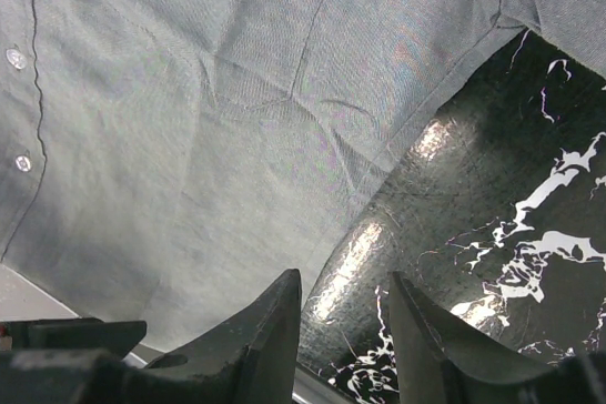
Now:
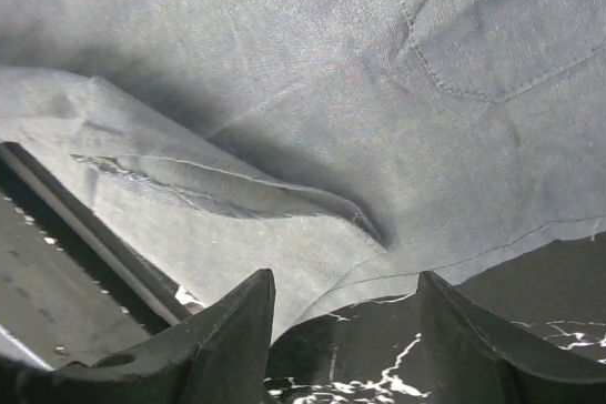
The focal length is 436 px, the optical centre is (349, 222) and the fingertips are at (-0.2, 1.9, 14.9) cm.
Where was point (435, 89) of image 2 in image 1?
[245, 111]
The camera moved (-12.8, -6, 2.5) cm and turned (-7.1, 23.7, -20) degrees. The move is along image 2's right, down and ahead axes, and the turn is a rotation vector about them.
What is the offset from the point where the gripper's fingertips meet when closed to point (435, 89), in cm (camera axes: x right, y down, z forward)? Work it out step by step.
Same point in image 1: (245, 111)
Lens distortion: small
Corrected for the turn = (245, 111) rotated by (7.1, -23.7, 20) degrees = (84, -50)
Shift in x = 84 - 435 = -351 px
Pixels from centre = 84 - 349 = -265 px
Depth = (focal length * move right - pixels from centre * move ahead) / shift = (436 * (-12.8) - (-265) * 2.5) / (-351) = (-5580.8 - (-662.5)) / (-351) = -4918.3 / (-351) = 14.0 cm
Right of the camera = (x - centre x) * depth / focal length = (435 - 349) * 14.0 / 436 = 2.8 cm
Down from the camera = (y - centre y) * depth / focal length = (89 - 222) * 14.0 / 436 = -4.3 cm
From the fingertips = (right, down, depth) - fingertips = (2.8, -4.3, 14.0) - (-0.2, 1.9, 14.9) = (3.0, -6.2, -0.9) cm
Would the fingertips close on that exact spot? no
